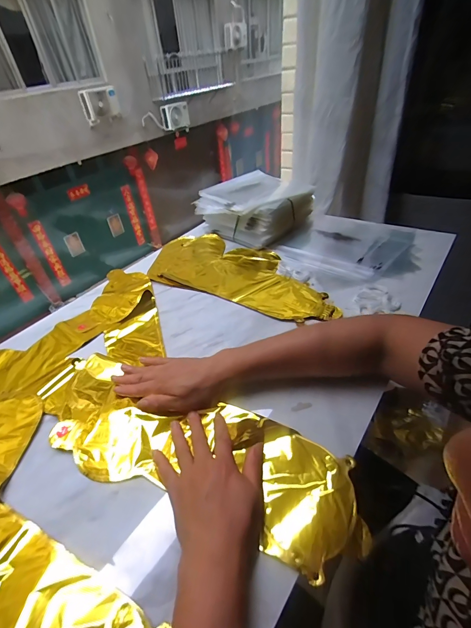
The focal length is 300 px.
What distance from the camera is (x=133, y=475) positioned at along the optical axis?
33.5cm

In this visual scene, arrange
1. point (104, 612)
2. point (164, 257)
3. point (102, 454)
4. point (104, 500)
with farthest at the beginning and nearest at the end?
point (164, 257) → point (102, 454) → point (104, 500) → point (104, 612)

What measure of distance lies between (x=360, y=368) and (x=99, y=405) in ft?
1.168

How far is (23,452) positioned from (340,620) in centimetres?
45.4

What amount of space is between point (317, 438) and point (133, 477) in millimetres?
223

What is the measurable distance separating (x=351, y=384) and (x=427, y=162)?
1.337 metres

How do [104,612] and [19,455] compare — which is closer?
[104,612]

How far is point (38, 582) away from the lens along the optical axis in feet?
0.853

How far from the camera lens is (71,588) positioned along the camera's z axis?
258 mm

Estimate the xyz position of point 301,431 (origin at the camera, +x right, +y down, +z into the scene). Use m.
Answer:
(0.079, 0.145, 0.363)

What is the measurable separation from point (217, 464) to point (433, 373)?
0.239 m

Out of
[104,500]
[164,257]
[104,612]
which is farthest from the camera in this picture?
[164,257]

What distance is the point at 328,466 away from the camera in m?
0.327

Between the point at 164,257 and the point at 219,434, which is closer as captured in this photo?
the point at 219,434

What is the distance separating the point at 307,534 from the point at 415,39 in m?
1.181

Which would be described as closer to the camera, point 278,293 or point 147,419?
point 147,419

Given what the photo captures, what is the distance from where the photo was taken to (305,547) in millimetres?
272

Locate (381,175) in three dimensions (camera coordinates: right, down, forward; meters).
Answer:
(0.523, -0.501, 1.120)

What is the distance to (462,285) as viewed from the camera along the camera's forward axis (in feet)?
4.275

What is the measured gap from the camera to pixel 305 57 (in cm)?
89.5

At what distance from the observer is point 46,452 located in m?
0.359

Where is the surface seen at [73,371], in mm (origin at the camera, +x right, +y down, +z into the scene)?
(-261, 94, 456)

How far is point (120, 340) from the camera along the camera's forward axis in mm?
511
